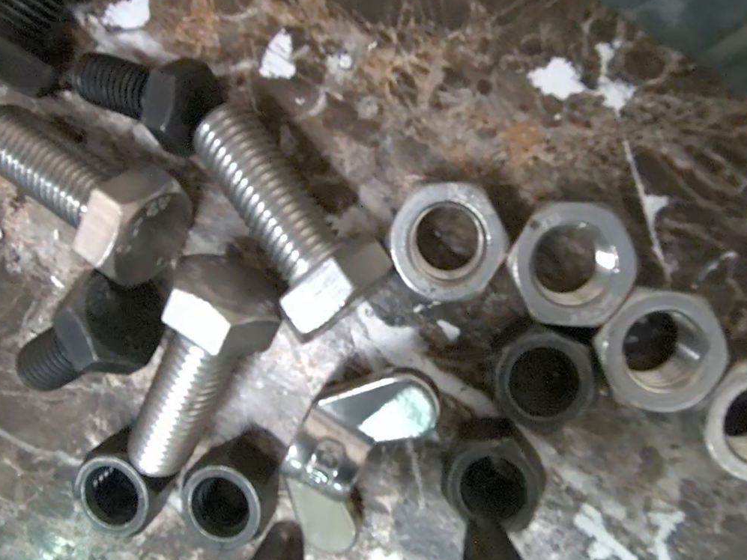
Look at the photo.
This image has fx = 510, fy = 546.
> Could a parallel gripper set to 1 centimetre close around the small silver nut at (578, 307)?
no
> Depth estimate for the black bolt at (8, 35), please. Roughly is fine. Spell it out.
eleven centimetres
> Tell me the distance between the small silver nut at (578, 307) and the black bolt at (8, 35). Roughly is fine. Spell it out.
thirteen centimetres
